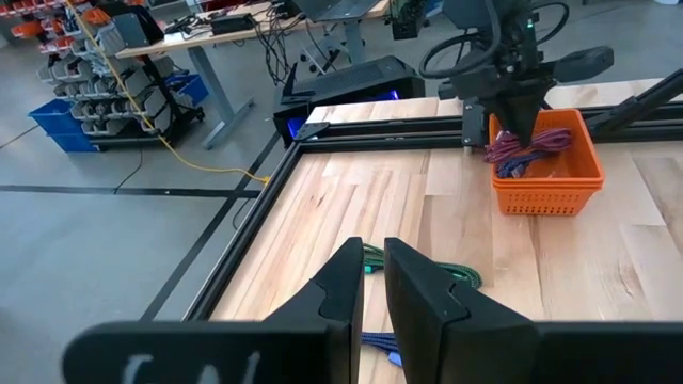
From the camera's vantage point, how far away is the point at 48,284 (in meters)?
2.010

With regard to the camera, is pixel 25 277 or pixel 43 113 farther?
pixel 43 113

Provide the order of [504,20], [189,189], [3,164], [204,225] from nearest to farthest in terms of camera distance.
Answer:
[504,20], [204,225], [189,189], [3,164]

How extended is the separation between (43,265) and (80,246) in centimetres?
22.6

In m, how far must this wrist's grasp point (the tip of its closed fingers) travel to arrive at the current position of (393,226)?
0.384

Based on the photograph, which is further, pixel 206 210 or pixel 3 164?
pixel 3 164

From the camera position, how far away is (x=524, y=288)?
1.238 feet

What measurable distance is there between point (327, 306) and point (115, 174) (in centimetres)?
340.5

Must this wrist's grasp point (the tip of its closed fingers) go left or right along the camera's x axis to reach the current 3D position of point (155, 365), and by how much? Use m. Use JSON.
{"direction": "left", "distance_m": 0.030}

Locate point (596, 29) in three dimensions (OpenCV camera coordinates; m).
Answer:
(2.113, -1.395, 2.873)

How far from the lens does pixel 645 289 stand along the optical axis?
1.135ft

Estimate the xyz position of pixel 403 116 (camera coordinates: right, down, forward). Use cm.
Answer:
(11.8, -15.6, 68.9)

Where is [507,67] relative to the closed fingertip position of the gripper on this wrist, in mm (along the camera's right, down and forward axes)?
(154, -148, 237)

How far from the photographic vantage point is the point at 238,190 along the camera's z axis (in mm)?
2277

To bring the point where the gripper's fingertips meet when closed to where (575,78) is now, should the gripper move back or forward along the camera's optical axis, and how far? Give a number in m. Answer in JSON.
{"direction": "forward", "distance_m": 0.226}

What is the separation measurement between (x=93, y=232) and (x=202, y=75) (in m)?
1.461

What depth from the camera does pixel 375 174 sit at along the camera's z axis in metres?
0.585

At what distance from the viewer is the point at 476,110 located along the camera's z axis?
0.604m

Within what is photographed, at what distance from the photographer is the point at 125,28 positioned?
231.6 centimetres

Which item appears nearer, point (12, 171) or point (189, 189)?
point (189, 189)

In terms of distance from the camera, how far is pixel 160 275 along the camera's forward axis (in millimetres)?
1847

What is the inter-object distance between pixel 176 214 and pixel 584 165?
90.48 inches

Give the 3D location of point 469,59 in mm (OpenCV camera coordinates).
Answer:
(131, -143, 361)

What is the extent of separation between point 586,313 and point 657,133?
323mm

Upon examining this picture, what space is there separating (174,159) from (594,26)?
370.9 cm

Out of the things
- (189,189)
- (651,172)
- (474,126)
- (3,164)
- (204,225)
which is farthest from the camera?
(3,164)

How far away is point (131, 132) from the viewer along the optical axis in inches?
123.09
